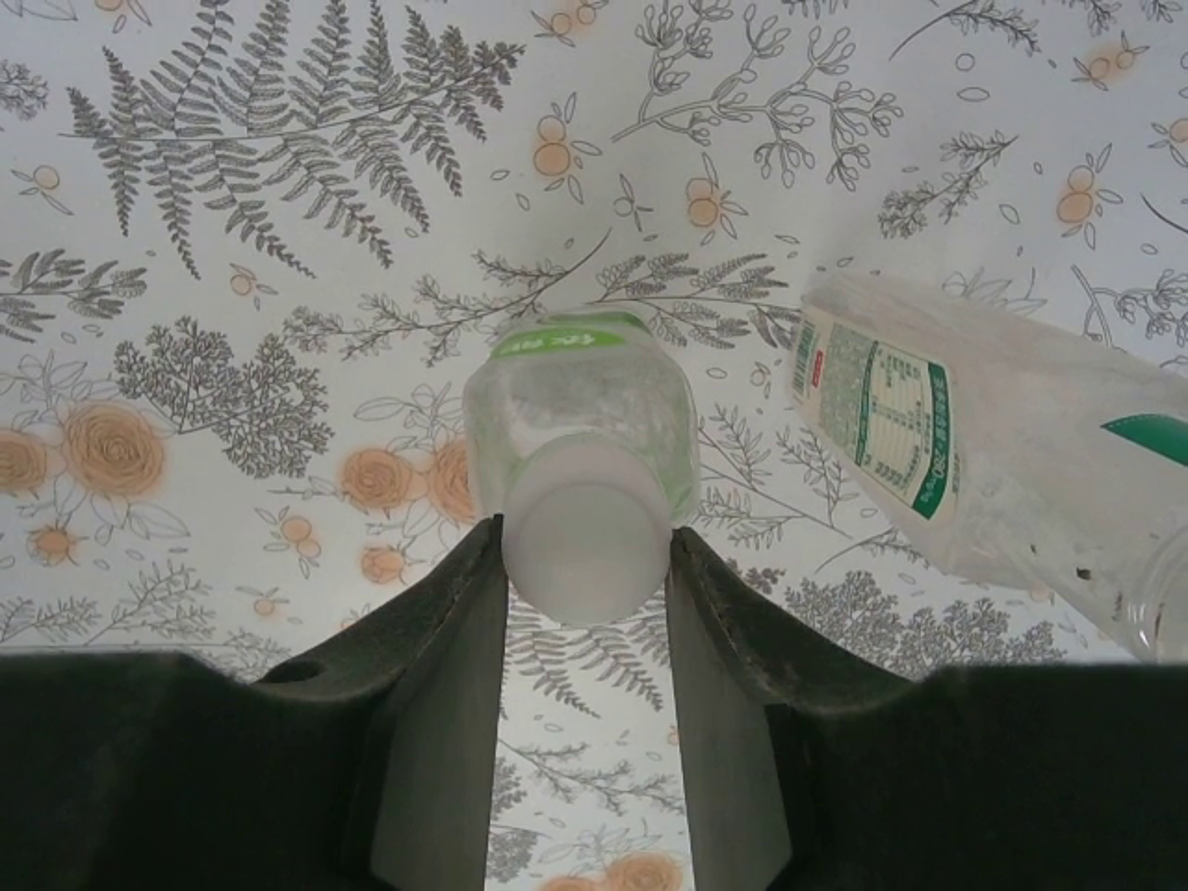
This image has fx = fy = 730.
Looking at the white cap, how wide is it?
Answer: 0.031 m
